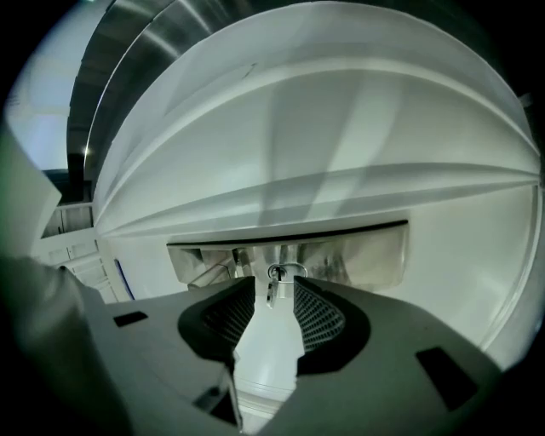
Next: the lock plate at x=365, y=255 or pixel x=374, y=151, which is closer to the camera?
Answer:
pixel x=374, y=151
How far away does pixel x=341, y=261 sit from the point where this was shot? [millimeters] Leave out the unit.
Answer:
108
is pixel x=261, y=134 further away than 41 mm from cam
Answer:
yep
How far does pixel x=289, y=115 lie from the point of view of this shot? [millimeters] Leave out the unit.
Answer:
65
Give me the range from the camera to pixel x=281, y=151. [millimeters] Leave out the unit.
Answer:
76
